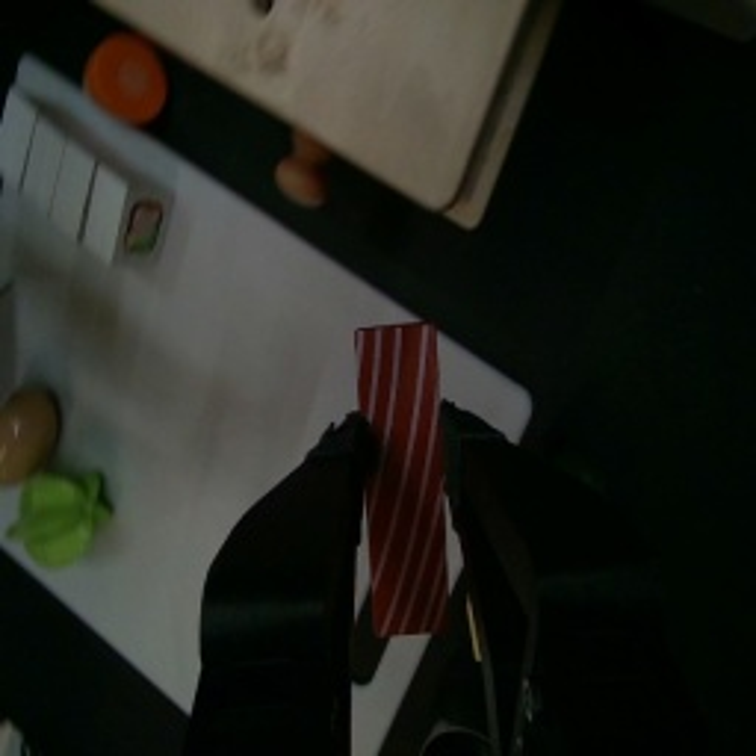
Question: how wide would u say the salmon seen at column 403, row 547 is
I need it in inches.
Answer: 0.8in

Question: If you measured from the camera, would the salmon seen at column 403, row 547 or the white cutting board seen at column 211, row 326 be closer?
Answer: the salmon

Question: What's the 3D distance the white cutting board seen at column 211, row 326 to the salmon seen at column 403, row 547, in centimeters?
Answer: 18.4cm

